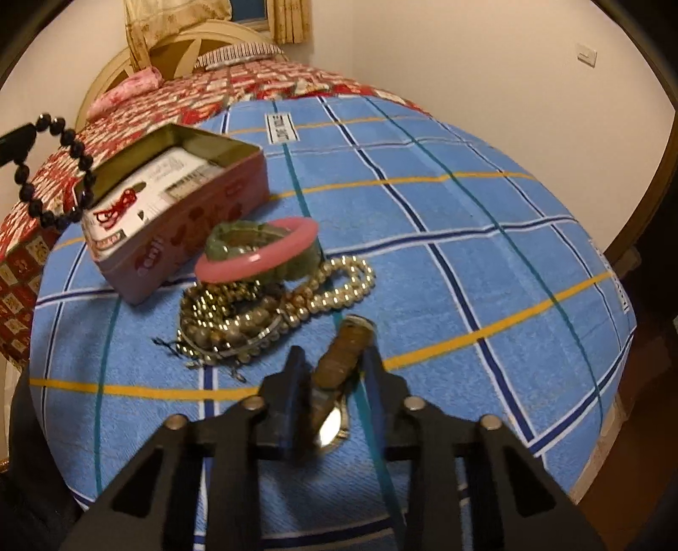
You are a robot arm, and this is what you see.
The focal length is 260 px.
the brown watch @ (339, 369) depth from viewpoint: 4.5 in
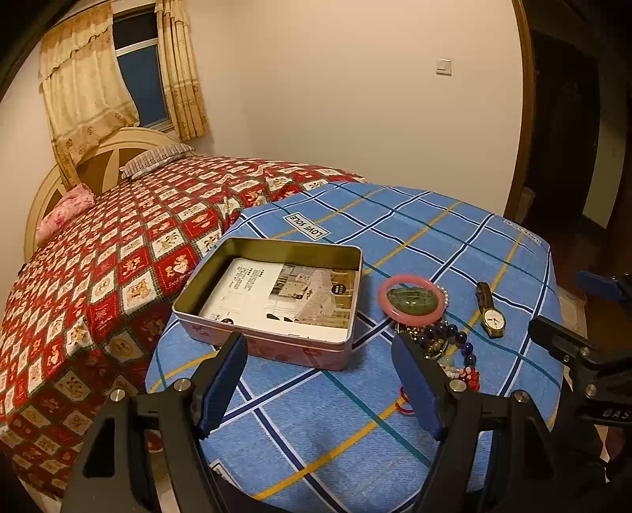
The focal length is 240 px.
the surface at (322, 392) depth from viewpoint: 8.1 in
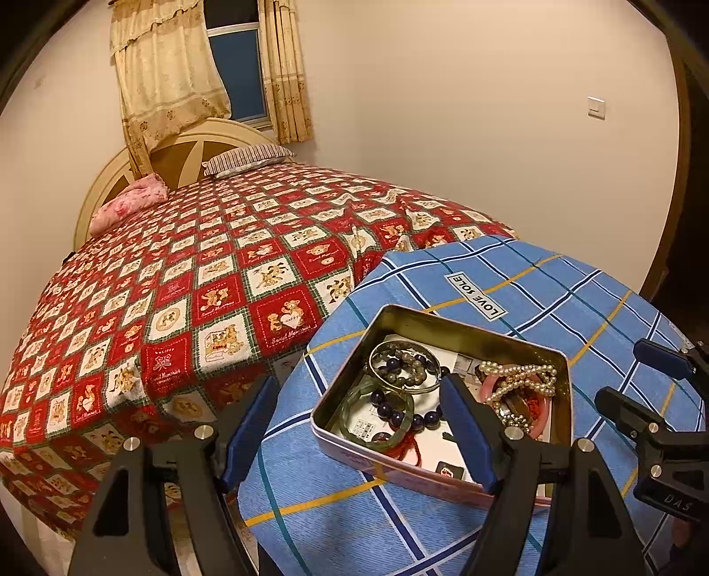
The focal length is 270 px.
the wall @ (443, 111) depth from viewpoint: 51.1 in
